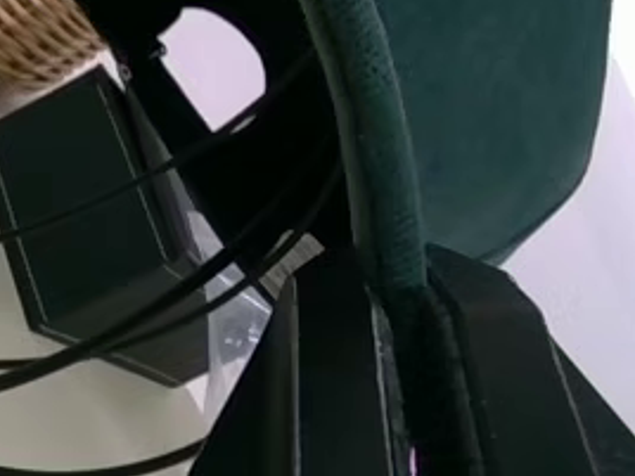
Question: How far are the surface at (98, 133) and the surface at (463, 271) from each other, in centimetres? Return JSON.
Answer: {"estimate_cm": 37.1}

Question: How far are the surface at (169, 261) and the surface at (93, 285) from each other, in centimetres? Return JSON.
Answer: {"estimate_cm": 3.9}

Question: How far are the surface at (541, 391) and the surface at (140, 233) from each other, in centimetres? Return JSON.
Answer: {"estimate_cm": 37.2}

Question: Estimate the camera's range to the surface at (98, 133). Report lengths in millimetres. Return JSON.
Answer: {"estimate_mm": 435}

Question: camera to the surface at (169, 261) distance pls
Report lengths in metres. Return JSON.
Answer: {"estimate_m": 0.431}

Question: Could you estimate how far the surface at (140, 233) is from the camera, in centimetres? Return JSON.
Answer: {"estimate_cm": 42.9}

